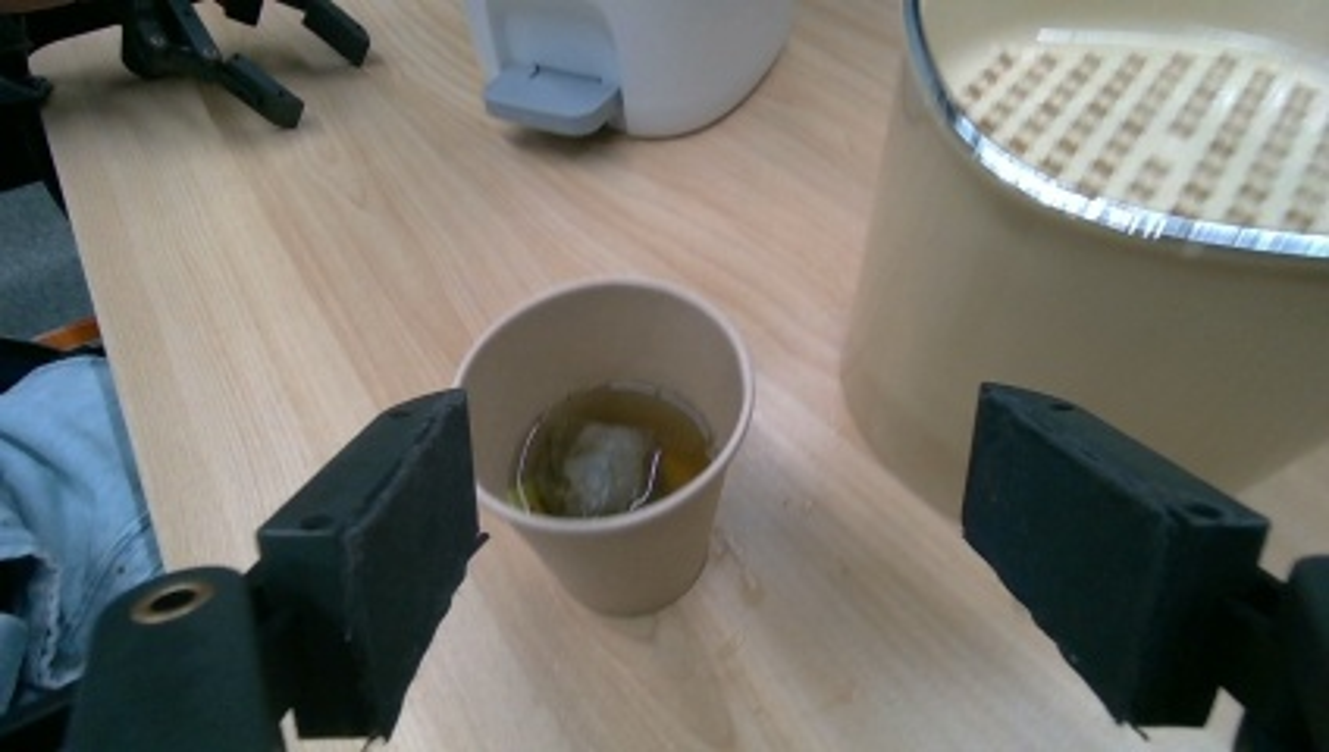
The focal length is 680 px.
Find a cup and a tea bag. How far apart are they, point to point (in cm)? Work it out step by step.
Cup: pixel (612, 330), depth ~ 19.5 cm
Tea bag: pixel (612, 462), depth ~ 19.2 cm
Offset across the image ~ 3.7 cm
Depth offset = 19.5 - 19.2 = 0.3 cm
Straight-line distance = sqrt(offset across the image**2 + depth offset**2) = sqrt(3.7**2 + 0.3**2) = 3.7 cm
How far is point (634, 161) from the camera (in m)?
0.359
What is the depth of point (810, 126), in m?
0.372
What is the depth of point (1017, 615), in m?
0.208
